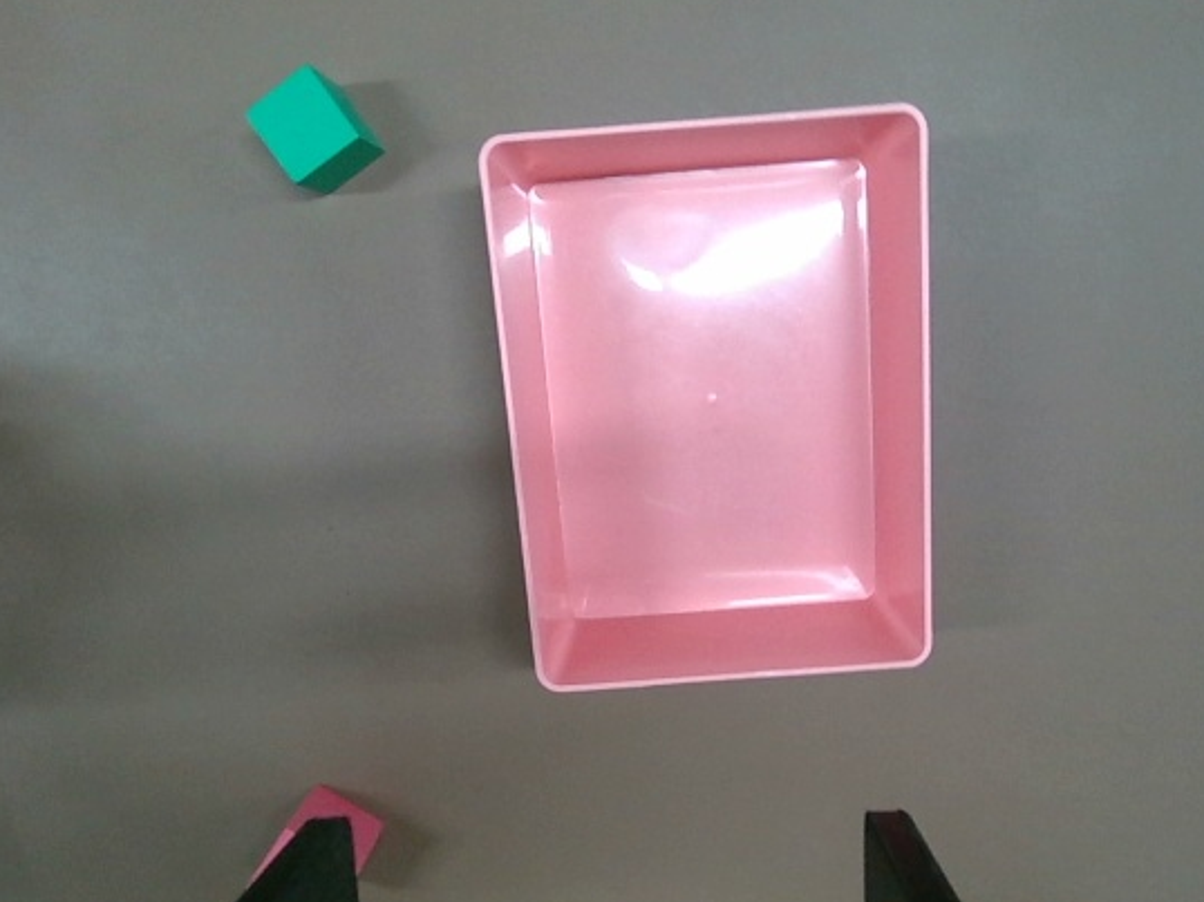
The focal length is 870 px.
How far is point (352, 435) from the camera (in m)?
0.595
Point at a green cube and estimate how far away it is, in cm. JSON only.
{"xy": [307, 119], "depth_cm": 50.4}
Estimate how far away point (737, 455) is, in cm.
60.0
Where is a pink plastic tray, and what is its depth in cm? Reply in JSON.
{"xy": [710, 283], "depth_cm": 57.3}
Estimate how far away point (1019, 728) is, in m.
0.645
